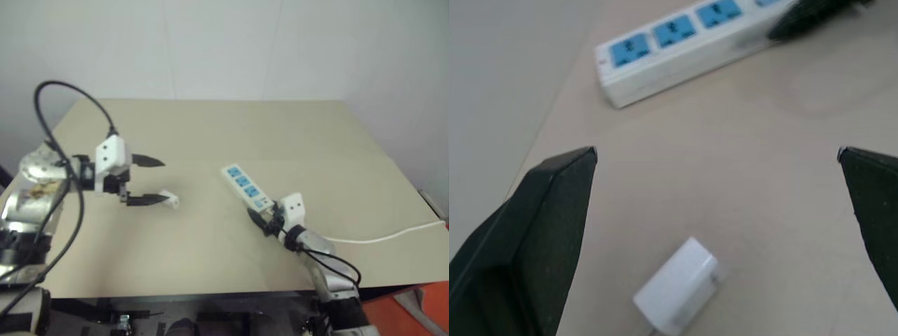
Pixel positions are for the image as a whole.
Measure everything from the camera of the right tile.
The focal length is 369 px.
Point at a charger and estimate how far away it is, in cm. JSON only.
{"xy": [674, 300], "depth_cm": 18.9}
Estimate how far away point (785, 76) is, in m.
0.286
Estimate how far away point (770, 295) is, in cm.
20.3
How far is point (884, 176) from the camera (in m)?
0.080
